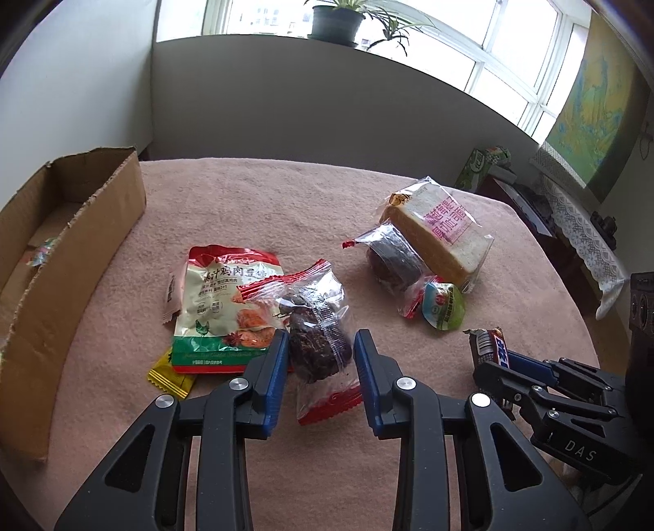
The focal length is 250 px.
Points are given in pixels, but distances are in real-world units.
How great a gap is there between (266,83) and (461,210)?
0.614m

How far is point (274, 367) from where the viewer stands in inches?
3.50

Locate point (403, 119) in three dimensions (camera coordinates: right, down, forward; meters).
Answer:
(0.260, -0.484, 0.666)

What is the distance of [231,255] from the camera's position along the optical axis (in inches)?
6.99

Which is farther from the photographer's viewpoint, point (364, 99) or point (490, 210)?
point (364, 99)

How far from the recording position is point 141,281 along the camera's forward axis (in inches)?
6.04

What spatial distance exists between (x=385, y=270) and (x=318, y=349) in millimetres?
104

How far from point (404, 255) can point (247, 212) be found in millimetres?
145

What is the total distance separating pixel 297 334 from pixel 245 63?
2.322ft

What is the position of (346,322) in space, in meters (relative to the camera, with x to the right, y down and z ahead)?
(0.012, 0.025, 0.122)

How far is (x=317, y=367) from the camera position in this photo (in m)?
0.109

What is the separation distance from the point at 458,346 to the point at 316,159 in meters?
0.718

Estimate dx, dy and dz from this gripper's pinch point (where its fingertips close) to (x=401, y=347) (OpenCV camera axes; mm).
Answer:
(57, 19, 36)

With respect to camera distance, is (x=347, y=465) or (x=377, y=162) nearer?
(x=347, y=465)

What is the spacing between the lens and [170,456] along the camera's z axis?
4.5 centimetres

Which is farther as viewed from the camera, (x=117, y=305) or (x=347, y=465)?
(x=117, y=305)

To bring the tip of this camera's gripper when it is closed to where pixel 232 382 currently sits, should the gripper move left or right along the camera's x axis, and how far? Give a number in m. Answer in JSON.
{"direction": "left", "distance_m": 0.031}

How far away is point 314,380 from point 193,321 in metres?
0.083

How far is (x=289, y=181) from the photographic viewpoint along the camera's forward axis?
273 mm

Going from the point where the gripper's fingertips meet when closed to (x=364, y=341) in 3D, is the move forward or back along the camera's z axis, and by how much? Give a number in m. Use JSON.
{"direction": "back", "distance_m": 0.024}

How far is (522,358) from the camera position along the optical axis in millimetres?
134

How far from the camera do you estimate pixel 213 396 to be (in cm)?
7.0

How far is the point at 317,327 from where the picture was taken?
0.113 m

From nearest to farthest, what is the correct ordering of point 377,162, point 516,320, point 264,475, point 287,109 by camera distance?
point 264,475 < point 516,320 < point 287,109 < point 377,162

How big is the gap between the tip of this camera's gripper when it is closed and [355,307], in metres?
0.059

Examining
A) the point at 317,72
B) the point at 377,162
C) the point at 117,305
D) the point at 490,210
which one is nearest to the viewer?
the point at 117,305

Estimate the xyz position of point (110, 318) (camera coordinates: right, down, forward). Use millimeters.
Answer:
(-148, 33, 127)
